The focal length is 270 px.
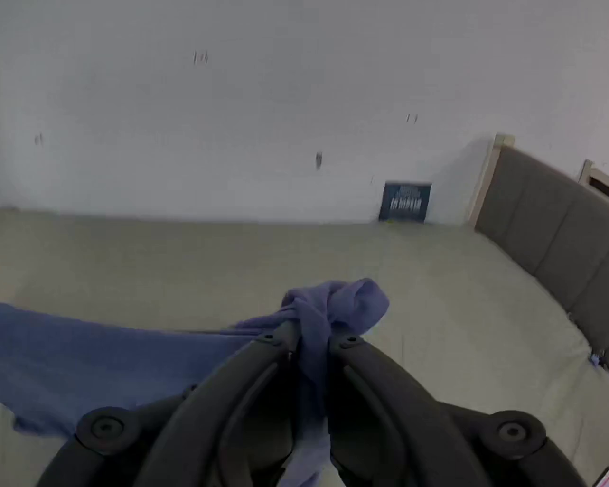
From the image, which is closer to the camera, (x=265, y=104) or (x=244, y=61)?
(x=244, y=61)

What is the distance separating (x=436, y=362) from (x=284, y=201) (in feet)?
1.989

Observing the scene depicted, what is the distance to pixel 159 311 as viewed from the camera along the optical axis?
40.7cm

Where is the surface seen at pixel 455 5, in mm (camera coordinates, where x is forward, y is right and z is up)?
(460, 417, 640)

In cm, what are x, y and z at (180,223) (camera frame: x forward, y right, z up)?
(60.5, -29.8, 4.2)

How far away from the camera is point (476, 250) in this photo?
62.6cm

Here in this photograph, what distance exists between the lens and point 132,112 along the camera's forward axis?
590 millimetres

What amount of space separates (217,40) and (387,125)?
1.690 ft

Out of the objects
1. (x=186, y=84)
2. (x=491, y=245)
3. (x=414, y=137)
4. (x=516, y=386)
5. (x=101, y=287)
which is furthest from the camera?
(x=414, y=137)

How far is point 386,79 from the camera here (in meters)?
0.607

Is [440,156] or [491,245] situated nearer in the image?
[491,245]

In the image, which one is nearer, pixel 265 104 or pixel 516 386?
pixel 516 386

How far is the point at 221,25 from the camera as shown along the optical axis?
1.594ft

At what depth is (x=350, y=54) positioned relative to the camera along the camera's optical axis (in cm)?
56.0

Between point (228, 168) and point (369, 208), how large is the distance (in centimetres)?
45.5

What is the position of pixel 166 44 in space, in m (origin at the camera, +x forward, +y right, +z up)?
(0.493, -0.359, 0.481)

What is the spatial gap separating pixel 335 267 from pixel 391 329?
174mm

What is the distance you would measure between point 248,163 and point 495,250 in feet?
2.424

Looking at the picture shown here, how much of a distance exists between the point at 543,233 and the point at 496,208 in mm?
201

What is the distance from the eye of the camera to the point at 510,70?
1.881 feet

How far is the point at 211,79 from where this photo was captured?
570mm

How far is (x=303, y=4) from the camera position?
471 mm

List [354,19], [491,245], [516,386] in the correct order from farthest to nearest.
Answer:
[491,245] → [354,19] → [516,386]
